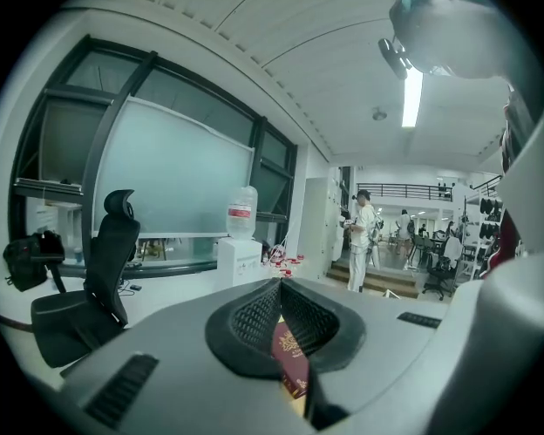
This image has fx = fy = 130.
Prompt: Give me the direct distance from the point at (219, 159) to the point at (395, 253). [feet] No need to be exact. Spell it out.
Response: Nineteen feet

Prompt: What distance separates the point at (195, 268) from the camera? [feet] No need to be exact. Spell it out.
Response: Four feet

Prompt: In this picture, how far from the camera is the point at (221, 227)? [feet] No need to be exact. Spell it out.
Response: Five feet

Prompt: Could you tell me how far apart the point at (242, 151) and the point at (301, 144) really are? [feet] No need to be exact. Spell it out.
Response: Four feet

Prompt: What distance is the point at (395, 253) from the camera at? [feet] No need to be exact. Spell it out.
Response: Twelve feet

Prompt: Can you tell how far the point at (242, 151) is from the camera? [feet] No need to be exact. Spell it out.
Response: Five feet

